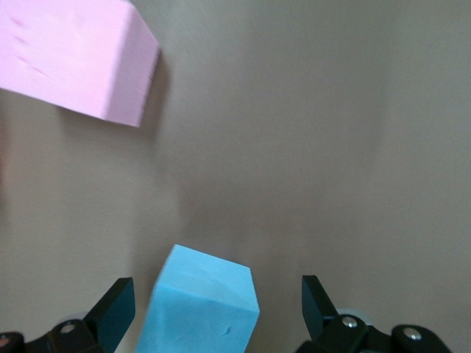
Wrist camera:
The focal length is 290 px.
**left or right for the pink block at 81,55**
Left

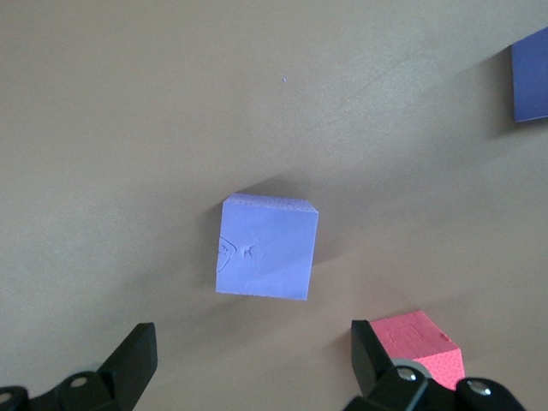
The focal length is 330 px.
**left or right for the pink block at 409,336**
Right

